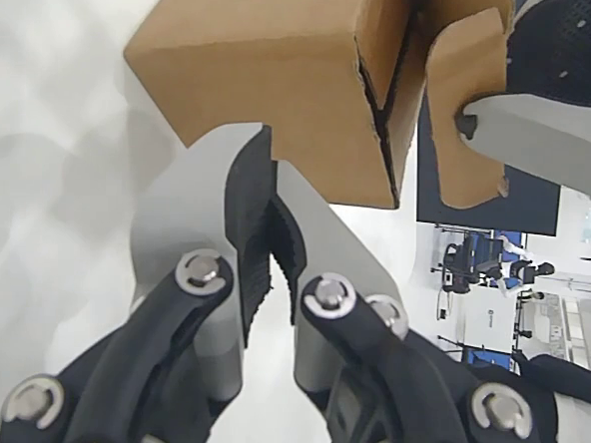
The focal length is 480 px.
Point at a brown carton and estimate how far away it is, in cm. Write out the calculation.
Pixel: (309, 26)
Opposite edges: (130, 39), (505, 57)
Span in pixels = √((505 − 130)² + (57 − 39)²) = 375 px
Actual span ≈ 12.0 cm
Depth = focal length × actual span / span in pixels = 480 × 12.0 / 375 = 15.4 cm
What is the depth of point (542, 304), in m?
6.043
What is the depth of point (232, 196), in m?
0.100
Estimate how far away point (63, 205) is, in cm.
14.6
